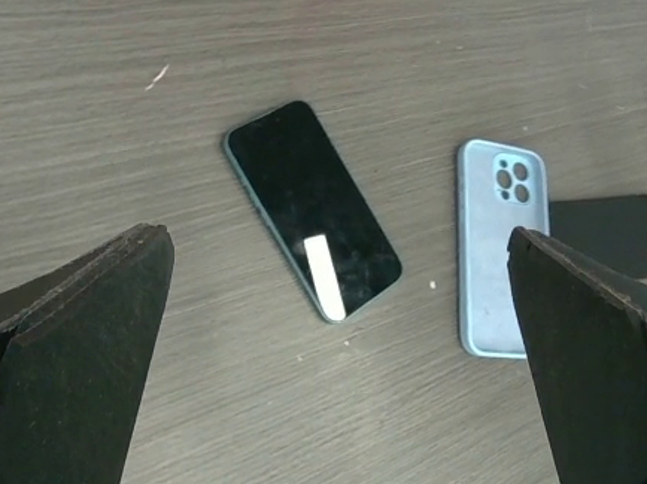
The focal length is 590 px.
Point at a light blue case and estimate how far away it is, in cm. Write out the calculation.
Location: (494, 209)
Endpoints: (503, 145), (503, 356)
Size in pixels = 356 - 145 = 211 px
True size ≈ 16.7 cm
Distance = focal length × true size / size in pixels = 590 × 16.7 / 211 = 46.7 cm
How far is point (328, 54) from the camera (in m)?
0.443
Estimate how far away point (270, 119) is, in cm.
39.5
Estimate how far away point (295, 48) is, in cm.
43.2
